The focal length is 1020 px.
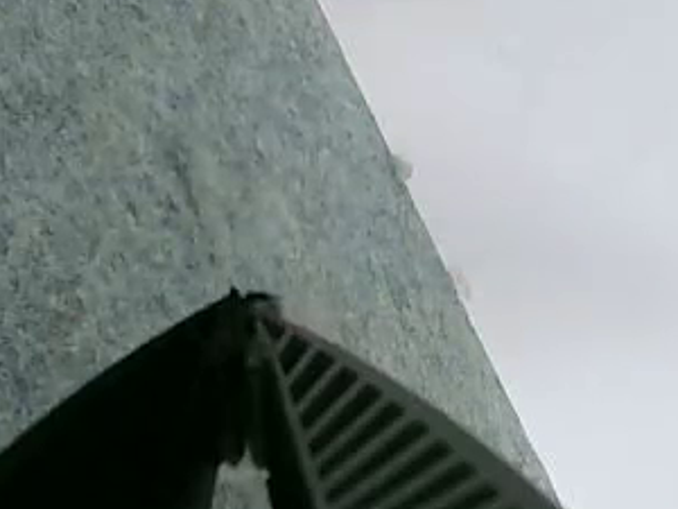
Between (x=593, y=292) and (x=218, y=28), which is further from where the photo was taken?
(x=593, y=292)

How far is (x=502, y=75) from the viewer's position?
0.455m

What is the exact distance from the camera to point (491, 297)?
0.494 m

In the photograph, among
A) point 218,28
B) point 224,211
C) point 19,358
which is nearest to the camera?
point 19,358

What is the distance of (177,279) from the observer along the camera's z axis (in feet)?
0.966

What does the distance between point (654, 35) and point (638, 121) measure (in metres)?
0.037

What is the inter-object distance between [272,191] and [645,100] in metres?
0.180

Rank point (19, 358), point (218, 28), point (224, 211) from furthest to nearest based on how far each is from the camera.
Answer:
point (218, 28) → point (224, 211) → point (19, 358)

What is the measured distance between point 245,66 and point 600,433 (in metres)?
0.256

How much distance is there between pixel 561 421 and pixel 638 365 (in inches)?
1.90

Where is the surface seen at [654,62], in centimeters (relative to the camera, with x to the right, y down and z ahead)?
(13.4, -8.2, 43.4)

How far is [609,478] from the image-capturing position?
506mm

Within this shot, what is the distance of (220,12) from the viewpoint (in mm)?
367

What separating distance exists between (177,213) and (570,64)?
0.217 metres

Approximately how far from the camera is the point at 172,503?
3.88 inches

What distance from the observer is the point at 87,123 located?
0.280 meters

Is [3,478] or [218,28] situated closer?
[3,478]

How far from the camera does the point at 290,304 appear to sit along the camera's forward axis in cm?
34.6

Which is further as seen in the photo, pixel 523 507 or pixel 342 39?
pixel 342 39

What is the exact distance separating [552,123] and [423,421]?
36.6cm

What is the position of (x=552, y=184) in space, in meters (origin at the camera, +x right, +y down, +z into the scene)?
(0.097, -0.032, 0.465)

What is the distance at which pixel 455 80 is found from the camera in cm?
46.3

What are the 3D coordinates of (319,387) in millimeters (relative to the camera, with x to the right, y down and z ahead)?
(-2, 15, 114)
